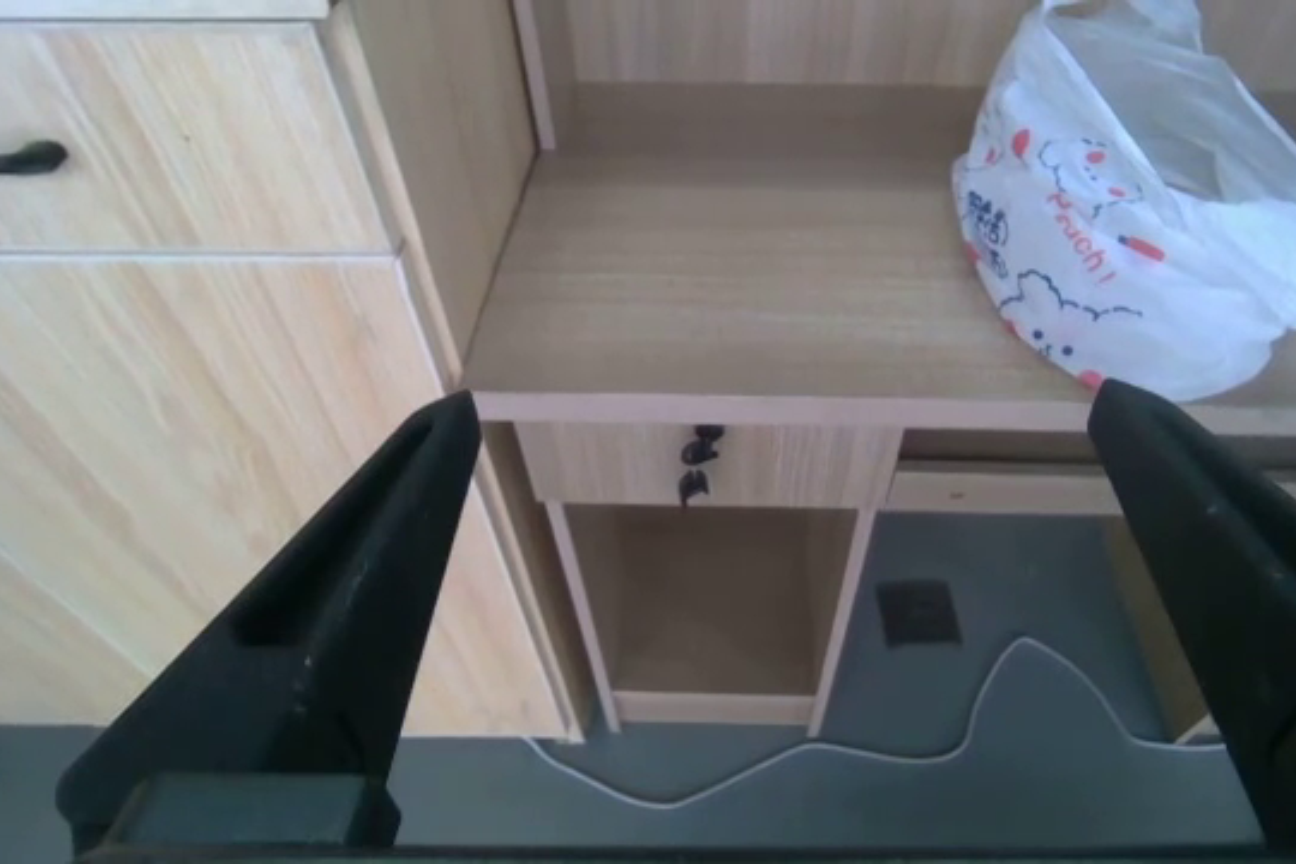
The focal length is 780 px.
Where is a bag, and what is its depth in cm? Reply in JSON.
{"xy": [1165, 231], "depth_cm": 44.1}
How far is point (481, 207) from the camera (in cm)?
53.3
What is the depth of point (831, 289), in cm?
55.9
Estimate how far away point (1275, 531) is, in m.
0.095
